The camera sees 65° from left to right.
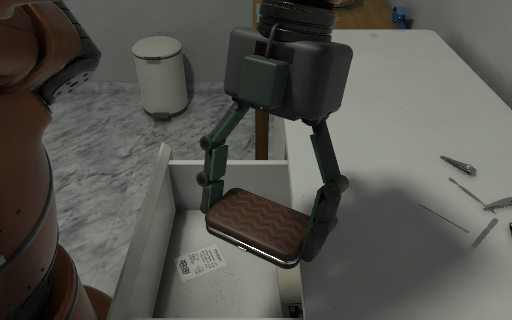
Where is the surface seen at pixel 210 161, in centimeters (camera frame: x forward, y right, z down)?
(40.6, -4.6, 0.2)

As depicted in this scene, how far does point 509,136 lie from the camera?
0.63 m

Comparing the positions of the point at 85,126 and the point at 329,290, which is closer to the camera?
the point at 329,290

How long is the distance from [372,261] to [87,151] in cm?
178.2

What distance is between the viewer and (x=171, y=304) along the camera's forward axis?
601mm

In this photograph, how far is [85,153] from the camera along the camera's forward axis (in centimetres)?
193.3

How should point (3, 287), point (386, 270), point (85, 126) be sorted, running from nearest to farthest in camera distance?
point (386, 270)
point (3, 287)
point (85, 126)

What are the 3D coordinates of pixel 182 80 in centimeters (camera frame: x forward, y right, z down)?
(213.5, -39.0, -42.2)

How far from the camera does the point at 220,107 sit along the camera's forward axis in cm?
227.7

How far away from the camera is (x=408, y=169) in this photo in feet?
1.86

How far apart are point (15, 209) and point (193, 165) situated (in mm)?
278

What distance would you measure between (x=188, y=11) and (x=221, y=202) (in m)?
1.91

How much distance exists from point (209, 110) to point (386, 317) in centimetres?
195.0

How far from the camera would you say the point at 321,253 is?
1.477ft

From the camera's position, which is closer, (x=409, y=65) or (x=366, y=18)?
(x=409, y=65)

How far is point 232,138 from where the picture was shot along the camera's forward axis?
2.03m

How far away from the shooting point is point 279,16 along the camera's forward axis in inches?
12.16

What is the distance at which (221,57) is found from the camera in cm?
226.9

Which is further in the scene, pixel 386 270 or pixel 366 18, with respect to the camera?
pixel 366 18

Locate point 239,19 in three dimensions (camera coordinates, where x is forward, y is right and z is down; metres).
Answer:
(2.138, -0.088, -0.747)

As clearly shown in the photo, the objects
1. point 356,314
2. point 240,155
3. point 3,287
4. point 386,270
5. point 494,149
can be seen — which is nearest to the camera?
point 356,314

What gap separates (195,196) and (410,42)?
61.9 cm

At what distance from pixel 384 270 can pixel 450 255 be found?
0.266 ft
